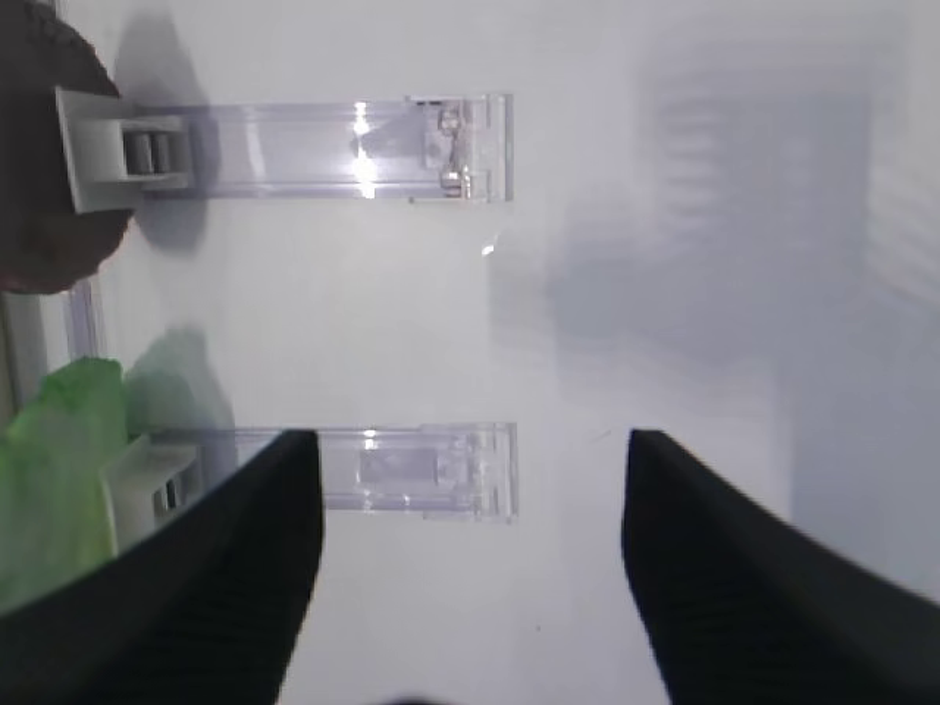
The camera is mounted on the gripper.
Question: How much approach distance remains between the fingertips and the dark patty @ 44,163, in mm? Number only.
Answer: 116

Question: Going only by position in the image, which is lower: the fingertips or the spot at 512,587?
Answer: the spot at 512,587

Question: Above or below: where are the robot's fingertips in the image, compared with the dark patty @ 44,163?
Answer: below

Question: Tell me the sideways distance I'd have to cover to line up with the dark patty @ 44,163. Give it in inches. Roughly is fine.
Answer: left 5

